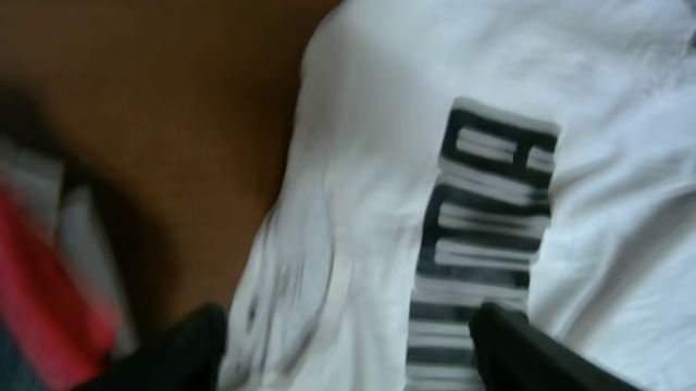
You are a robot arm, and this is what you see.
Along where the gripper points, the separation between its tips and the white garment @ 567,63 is 8 inches.
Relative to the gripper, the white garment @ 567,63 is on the right.
